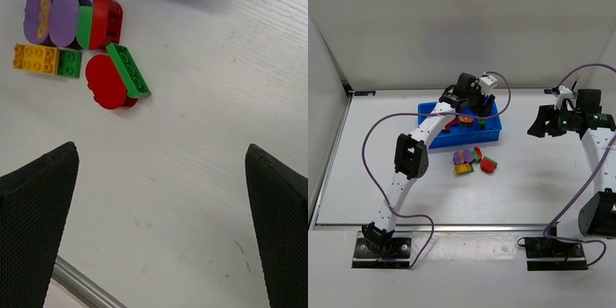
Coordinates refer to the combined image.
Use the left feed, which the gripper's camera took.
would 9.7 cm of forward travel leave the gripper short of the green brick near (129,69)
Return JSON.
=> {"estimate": true}
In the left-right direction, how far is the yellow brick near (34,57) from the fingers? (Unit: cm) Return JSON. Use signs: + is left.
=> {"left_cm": 16.3}
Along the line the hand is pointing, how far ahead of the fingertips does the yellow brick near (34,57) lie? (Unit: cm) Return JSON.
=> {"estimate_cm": 23.1}
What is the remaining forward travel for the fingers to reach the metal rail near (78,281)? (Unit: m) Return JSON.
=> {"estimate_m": 0.029}
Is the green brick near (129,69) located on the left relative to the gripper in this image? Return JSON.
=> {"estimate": true}
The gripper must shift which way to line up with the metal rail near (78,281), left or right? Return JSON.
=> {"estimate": "left"}
